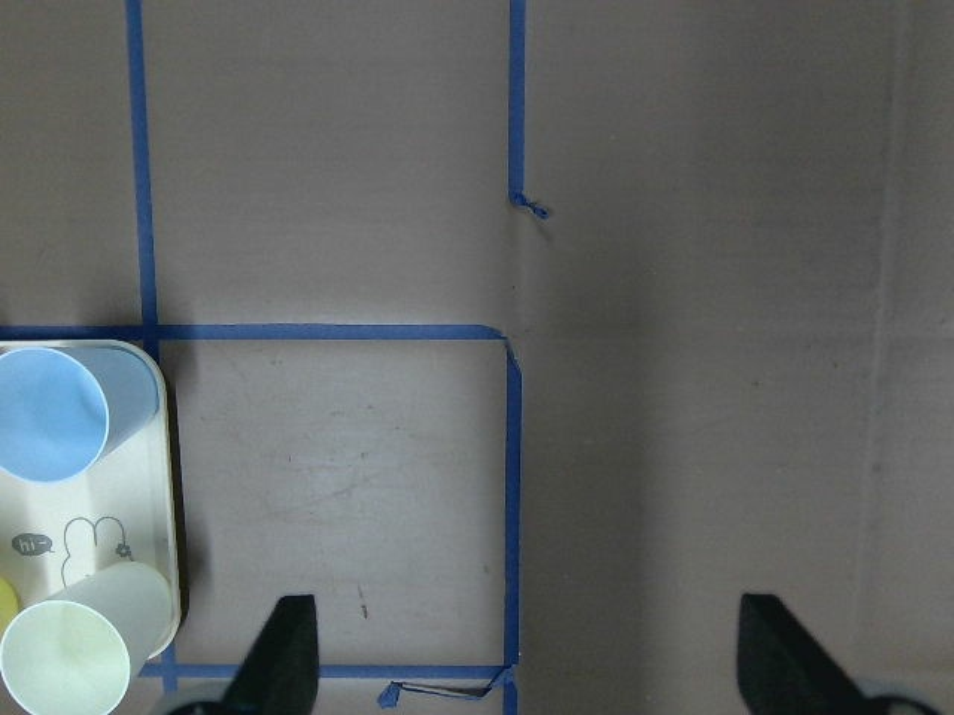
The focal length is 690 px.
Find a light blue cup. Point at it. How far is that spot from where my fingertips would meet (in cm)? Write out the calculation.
Where the fingertips would meet: pixel (534, 608), depth ≈ 16.0 cm
Light blue cup: pixel (75, 402), depth ≈ 45.5 cm
Forward = object depth - fingertip depth = 45.5 - 16.0 = 29.5 cm
Right of the fingertips ≈ -27.9 cm
Down from the fingertips ≈ -2.9 cm
Distance = sqrt(forward^2 + right^2 + down^2) = sqrt(29.5^2 + (-27.9)^2 + (-2.9)^2) = 40.7 cm
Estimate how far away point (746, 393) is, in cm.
46.1
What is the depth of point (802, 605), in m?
0.479
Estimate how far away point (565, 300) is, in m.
0.453
